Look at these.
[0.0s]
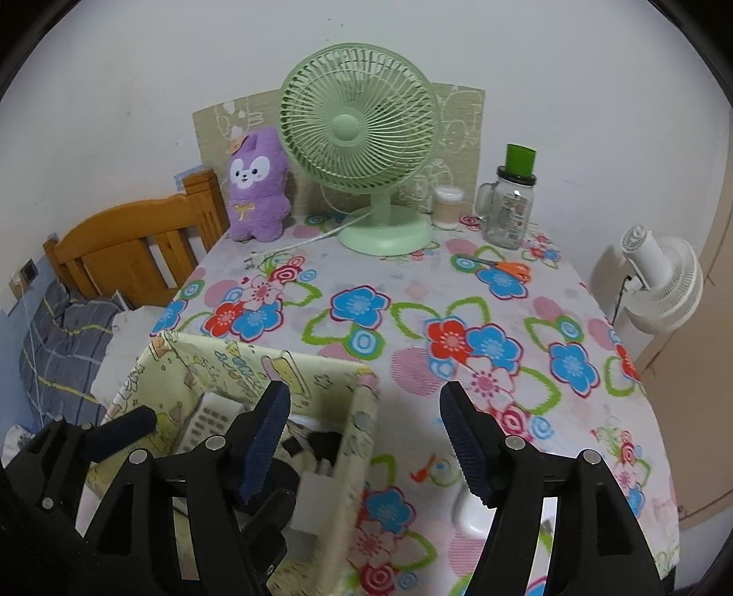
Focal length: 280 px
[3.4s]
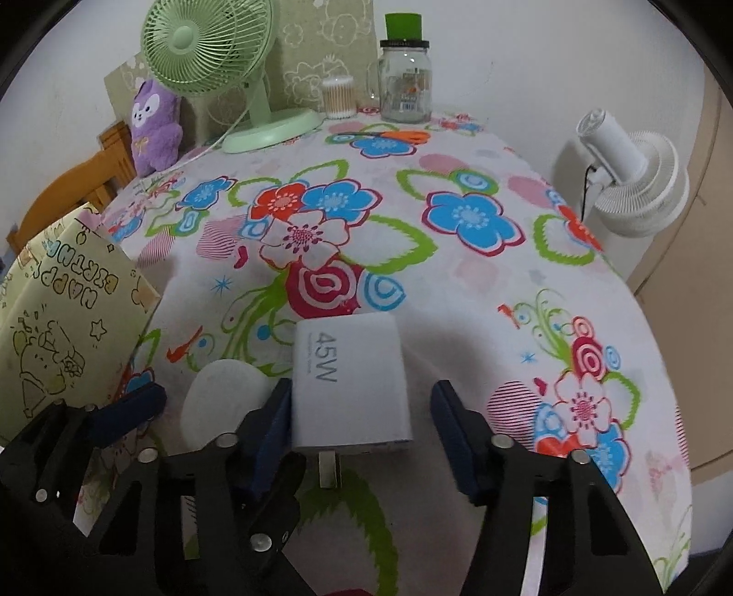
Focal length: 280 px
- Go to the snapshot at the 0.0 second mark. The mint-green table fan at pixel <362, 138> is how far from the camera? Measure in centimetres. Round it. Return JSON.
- {"estimate_cm": 29}
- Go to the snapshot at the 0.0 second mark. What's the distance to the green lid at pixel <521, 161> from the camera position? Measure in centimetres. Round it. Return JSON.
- {"estimate_cm": 35}
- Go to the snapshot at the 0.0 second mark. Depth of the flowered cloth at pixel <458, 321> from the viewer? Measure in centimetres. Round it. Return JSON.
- {"estimate_cm": 34}
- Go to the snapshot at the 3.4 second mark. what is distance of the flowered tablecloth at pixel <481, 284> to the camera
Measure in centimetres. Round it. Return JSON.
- {"estimate_cm": 16}
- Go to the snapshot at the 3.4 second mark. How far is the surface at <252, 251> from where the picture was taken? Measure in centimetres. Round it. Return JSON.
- {"estimate_cm": 19}
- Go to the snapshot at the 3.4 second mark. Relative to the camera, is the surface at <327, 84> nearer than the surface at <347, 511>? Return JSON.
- {"estimate": false}
